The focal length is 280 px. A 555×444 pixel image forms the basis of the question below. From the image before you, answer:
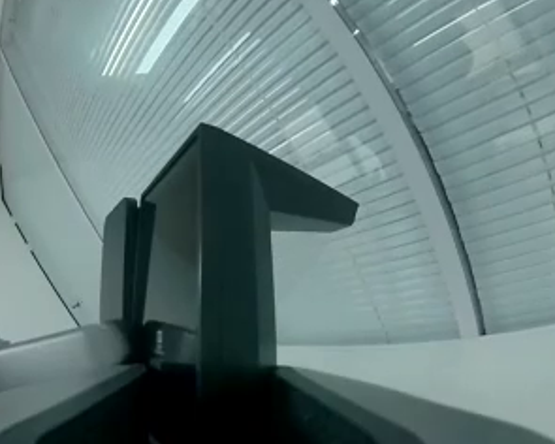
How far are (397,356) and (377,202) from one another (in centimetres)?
29.9

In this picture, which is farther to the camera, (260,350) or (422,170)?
(422,170)

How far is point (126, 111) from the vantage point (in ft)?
2.128

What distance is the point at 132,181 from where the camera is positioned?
76.4 centimetres

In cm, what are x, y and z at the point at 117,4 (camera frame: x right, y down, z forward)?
(-34.9, -52.2, 50.8)

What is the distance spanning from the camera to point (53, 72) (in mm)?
731

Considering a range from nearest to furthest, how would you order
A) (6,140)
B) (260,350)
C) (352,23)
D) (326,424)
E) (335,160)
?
(326,424) → (260,350) → (352,23) → (335,160) → (6,140)

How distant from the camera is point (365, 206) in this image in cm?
47.6

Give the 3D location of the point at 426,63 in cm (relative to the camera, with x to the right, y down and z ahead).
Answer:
(20.2, -20.7, 34.3)

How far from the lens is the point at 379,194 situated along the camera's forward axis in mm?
456

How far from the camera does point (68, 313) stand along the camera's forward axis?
7.445 feet

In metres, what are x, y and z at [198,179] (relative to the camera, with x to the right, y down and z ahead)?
(-0.029, -0.016, 0.103)

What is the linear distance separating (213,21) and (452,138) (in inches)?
17.02

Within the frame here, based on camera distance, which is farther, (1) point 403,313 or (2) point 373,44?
(1) point 403,313

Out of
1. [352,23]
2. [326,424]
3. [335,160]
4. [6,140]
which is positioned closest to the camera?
[326,424]

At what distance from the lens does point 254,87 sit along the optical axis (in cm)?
47.4

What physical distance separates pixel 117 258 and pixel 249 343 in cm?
7.8

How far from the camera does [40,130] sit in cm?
95.1

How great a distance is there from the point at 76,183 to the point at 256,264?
1184mm

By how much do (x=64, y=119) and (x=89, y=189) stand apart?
0.278 m

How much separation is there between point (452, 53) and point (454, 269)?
30.3 centimetres

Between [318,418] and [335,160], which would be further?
[335,160]

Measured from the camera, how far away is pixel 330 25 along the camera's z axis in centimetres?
37.1
